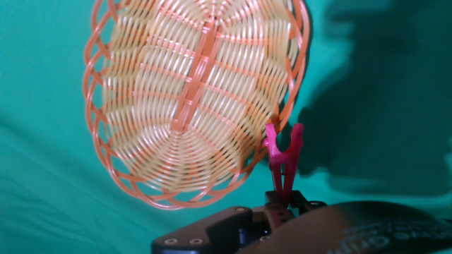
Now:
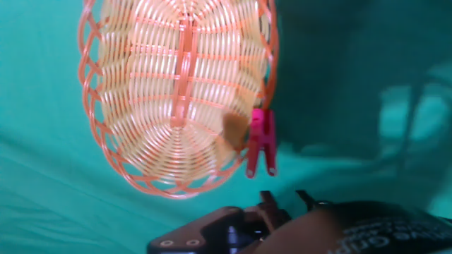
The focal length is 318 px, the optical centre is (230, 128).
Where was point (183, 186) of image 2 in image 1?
[170, 196]
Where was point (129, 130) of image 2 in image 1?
[126, 123]
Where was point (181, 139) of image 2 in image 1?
[178, 144]
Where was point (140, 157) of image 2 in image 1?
[131, 154]
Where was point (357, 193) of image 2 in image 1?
hidden
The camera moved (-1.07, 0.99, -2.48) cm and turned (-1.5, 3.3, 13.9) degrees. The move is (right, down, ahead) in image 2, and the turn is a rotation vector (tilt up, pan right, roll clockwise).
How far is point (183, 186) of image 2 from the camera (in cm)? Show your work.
Same point in image 1: (170, 196)
Lens distortion: small
Without the rotation = (170, 196) rotated by (1.5, -3.3, -13.9) degrees = (169, 203)
Disparity in y = 203 - 186 = 17 px
Pixels from centre = 203 - 128 = 75 px
Depth = (focal length × move down - pixels from centre × move ahead) / disparity = (318 × 0.99 - 75 × (-2.48)) / 17 = (314.82 - (-186)) / 17 = 500.82 / 17 = 29.5 cm
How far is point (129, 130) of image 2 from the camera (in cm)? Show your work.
Same point in image 1: (126, 123)
Lens distortion: small
Without the rotation = (126, 123) rotated by (1.5, -3.3, -13.9) degrees = (106, 142)
Disparity in x = 106 - 129 = -23 px
Pixels from centre = 106 - 230 = -124 px
Depth = (focal length × move right - pixels from centre × move ahead) / disparity = (318 × (-1.07) - (-124) × (-2.48)) / (-23) = (-340.26 - 307.52) / (-23) = -647.78 / (-23) = 28.2 cm
